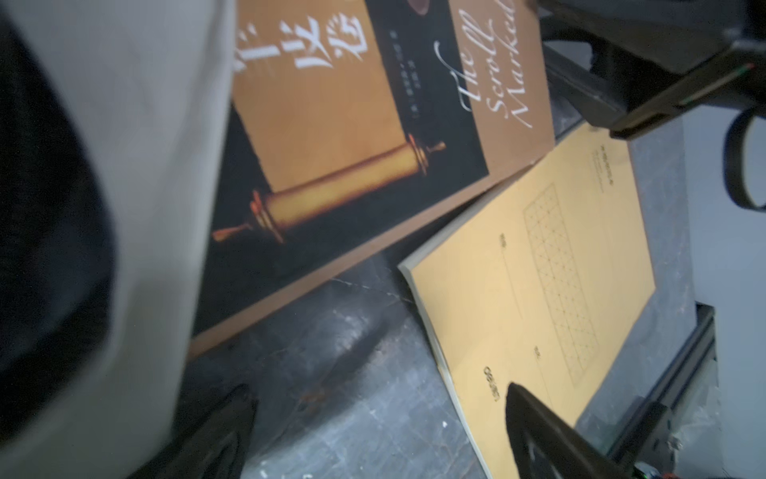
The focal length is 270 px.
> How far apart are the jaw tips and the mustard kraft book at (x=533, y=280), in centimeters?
13.1
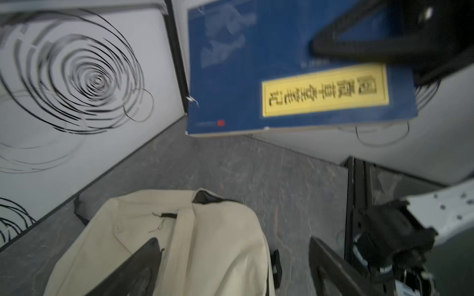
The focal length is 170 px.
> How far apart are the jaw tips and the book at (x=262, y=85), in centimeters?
11.9
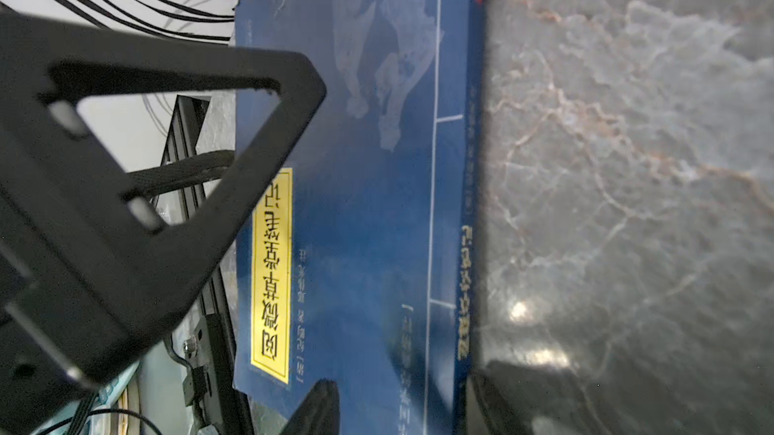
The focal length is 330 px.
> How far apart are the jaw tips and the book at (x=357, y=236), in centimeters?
4.9
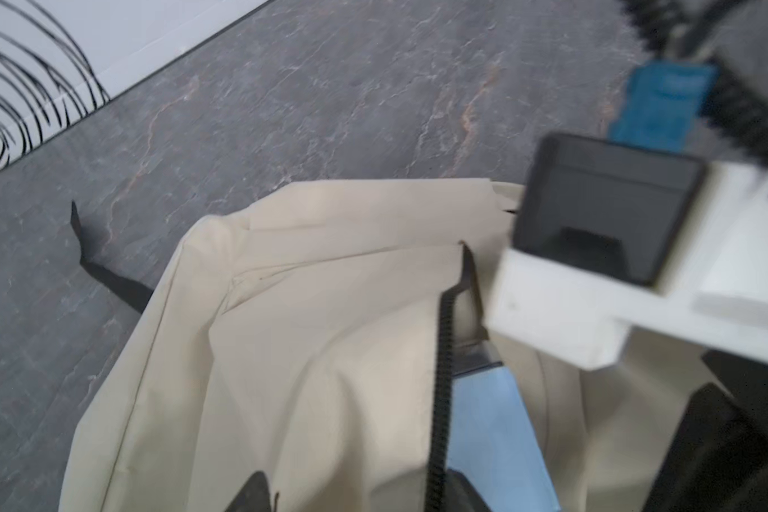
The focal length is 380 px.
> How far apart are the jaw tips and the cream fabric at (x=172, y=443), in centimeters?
15.2
